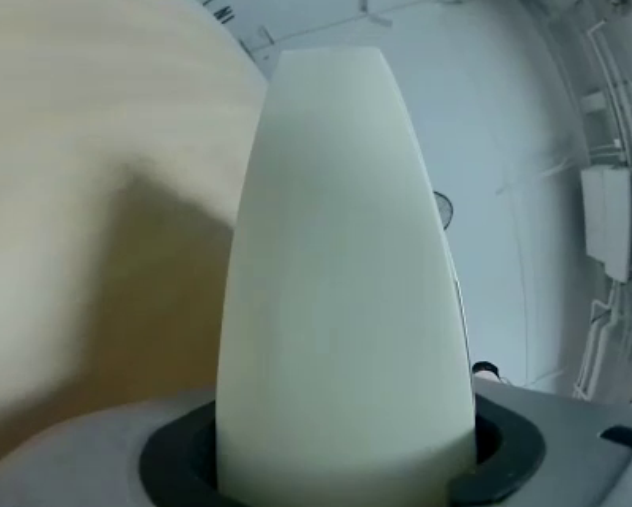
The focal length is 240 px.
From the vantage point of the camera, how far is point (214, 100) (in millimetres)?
294

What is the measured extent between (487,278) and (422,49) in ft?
6.955

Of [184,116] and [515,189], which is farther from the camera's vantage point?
[515,189]

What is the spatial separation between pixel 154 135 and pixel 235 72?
337 mm

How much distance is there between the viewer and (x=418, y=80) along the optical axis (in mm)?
1564

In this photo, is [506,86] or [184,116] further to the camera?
[506,86]

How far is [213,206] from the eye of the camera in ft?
0.793

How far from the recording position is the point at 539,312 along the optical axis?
1.977m

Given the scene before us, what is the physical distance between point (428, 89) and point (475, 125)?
0.498 m

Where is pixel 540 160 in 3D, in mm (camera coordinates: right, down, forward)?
(2001, -842, 1549)

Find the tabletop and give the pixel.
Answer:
(11, 209)

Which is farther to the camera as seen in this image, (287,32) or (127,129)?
(287,32)

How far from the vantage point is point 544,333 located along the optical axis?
2.040 m

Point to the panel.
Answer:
(339, 320)

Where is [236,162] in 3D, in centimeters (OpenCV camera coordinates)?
(-11.1, -12.7, 31.6)

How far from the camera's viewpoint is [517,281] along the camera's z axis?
1.924 m

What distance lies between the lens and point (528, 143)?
1534 millimetres

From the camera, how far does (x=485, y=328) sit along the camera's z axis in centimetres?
213.7

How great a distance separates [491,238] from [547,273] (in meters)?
0.848
